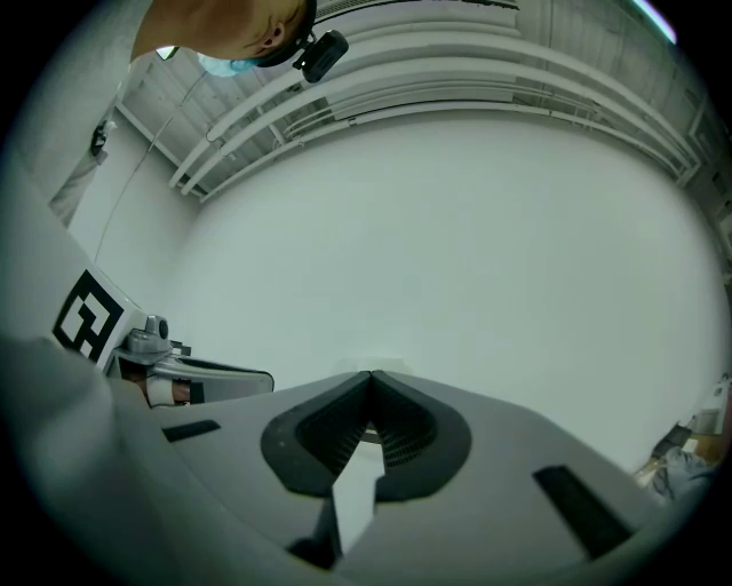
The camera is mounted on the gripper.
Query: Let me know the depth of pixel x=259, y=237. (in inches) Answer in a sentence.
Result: Looking through the camera, pixel x=259, y=237 is about 30.1 inches away.
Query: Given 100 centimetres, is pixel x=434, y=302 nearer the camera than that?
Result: Yes
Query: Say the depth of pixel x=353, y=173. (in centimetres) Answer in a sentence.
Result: The range from the camera to pixel x=353, y=173 is 73.1 centimetres.
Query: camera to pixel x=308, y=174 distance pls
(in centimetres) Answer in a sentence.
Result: The camera is separated from pixel x=308, y=174 by 85.9 centimetres.
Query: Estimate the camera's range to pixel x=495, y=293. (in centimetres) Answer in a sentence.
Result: Pixel x=495, y=293 has a depth from the camera of 38.7 centimetres.
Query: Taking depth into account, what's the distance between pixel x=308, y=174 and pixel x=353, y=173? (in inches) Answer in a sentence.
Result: The 3D distance between pixel x=308, y=174 and pixel x=353, y=173 comes to 12.7 inches.
